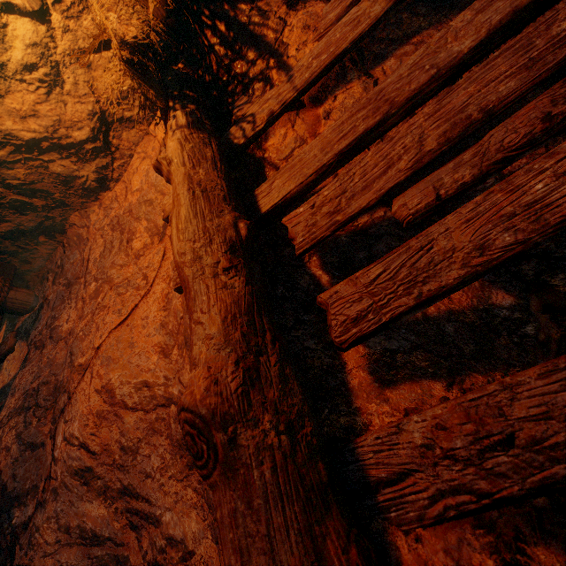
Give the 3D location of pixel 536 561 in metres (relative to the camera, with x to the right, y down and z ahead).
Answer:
(0.61, 0.67, 0.68)

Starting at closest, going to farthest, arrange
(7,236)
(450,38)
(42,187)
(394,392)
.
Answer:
(394,392), (450,38), (42,187), (7,236)

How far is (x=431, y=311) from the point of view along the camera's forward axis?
118cm

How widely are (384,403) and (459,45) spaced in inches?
58.4

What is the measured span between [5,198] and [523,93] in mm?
4718

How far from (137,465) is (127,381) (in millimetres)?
595

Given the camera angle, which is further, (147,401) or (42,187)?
(42,187)

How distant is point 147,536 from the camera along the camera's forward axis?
1859mm

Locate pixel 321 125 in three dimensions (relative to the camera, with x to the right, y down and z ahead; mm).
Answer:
(241, -988, 1771)

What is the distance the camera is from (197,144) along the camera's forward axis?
5.23ft

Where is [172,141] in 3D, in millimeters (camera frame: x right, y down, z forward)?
(-630, -812, 1618)

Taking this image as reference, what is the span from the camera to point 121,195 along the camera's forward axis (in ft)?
11.2

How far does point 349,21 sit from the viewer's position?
1651mm

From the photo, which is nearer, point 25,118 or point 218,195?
point 218,195

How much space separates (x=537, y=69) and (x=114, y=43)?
2.17 metres

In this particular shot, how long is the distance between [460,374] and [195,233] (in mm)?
1168

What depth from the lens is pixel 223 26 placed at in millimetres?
2021

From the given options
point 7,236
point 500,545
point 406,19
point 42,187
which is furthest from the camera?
point 7,236

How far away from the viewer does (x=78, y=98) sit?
2.72m

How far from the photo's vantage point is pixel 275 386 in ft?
2.90

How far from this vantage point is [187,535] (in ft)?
5.40

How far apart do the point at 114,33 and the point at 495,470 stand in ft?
10.9

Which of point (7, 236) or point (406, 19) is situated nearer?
point (406, 19)
